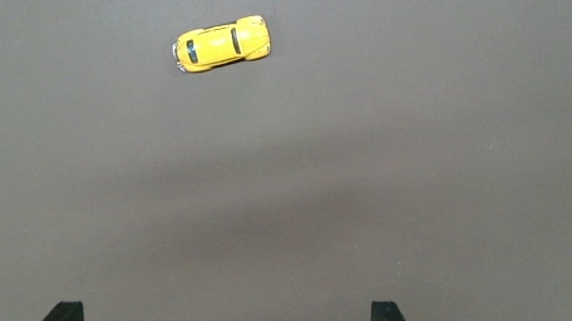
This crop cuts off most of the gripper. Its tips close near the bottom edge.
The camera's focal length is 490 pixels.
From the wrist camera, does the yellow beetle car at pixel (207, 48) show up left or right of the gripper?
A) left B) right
A) left
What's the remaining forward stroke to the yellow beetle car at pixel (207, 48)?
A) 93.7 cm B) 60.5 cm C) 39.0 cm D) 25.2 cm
C) 39.0 cm
